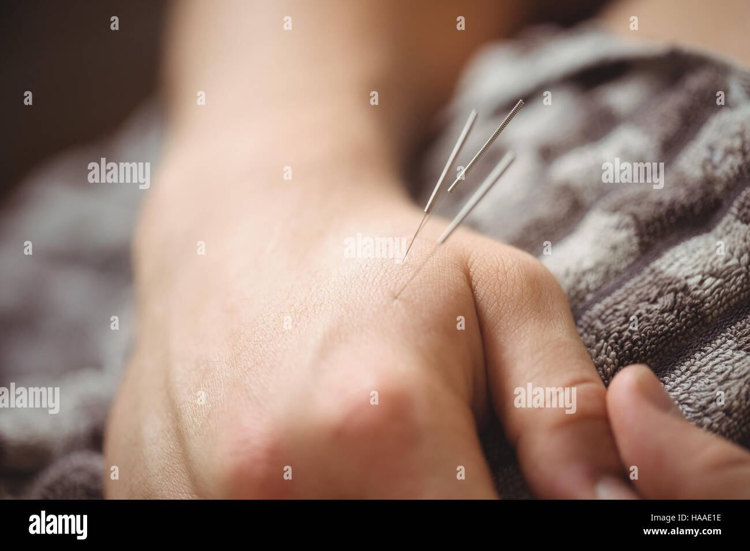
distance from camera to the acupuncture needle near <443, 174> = 14 cm
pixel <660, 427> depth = 11 cm
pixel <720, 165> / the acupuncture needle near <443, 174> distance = 6 cm
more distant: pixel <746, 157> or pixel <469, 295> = pixel <746, 157>
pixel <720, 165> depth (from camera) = 16 cm
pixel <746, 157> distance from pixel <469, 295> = 7 cm
